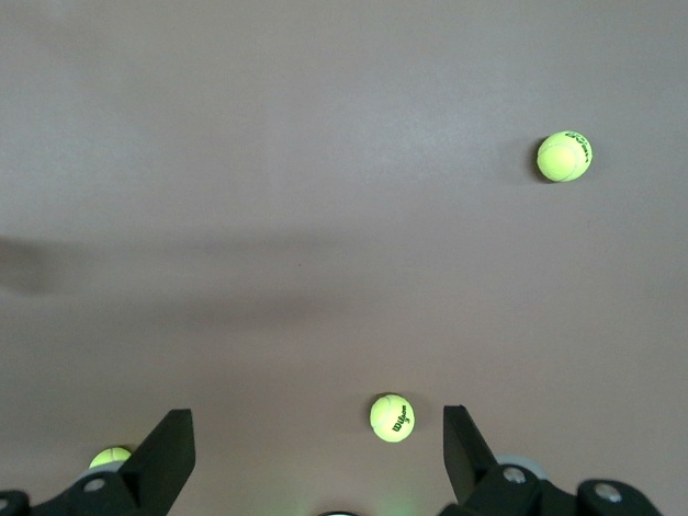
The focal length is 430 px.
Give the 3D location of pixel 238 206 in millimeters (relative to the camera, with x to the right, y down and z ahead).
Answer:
(-156, -76, 630)

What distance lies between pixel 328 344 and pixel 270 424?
0.173m

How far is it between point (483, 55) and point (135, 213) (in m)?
0.549

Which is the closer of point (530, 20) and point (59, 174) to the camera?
point (530, 20)

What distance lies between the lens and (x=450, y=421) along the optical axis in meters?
0.153

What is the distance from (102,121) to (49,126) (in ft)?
0.260

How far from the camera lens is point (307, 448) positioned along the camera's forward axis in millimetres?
706

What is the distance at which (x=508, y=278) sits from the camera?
2.091ft

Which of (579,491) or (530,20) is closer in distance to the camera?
(579,491)

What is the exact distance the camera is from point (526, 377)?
668 mm

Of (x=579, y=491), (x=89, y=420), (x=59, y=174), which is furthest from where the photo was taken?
(x=89, y=420)

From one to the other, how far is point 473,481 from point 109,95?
2.229ft

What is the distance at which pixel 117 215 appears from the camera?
638mm

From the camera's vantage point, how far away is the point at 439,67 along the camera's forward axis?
0.582 m

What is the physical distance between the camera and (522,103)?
0.587 metres

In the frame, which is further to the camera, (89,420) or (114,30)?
(89,420)

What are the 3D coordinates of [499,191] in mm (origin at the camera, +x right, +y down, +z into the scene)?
(226, -97, 612)

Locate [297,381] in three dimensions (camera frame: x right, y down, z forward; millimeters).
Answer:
(-74, 200, 683)

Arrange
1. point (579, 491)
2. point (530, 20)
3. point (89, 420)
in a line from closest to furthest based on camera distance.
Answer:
point (579, 491) < point (530, 20) < point (89, 420)

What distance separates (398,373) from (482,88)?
17.37 inches

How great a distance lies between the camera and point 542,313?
2.120 ft

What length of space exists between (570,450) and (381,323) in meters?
0.384

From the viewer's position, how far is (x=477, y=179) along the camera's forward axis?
2.000 feet
